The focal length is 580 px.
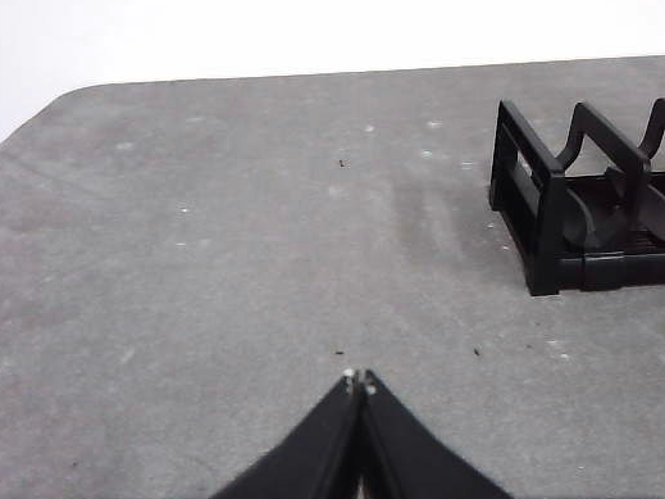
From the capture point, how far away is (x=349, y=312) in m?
0.339

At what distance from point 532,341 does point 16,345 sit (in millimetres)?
287

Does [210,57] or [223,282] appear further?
[210,57]

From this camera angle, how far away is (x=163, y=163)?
0.538 m

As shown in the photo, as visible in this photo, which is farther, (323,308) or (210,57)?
(210,57)

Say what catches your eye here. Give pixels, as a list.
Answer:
- rack (619, 203)

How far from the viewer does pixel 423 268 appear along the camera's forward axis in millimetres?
371

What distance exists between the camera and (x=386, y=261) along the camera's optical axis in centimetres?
38.1

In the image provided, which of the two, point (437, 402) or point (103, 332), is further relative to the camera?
point (103, 332)

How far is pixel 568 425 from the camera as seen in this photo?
259 mm

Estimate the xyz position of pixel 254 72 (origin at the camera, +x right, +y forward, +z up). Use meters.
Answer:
(-0.097, 0.740, 0.220)

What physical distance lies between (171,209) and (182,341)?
0.534 feet

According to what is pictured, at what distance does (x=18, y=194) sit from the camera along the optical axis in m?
0.502

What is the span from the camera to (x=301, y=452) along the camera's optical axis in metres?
0.091

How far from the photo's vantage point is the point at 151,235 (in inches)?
16.93

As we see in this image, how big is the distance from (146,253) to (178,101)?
33.1cm

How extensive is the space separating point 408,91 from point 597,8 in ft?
0.866

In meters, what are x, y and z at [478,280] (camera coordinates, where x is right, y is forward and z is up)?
(0.091, 0.356, -0.019)
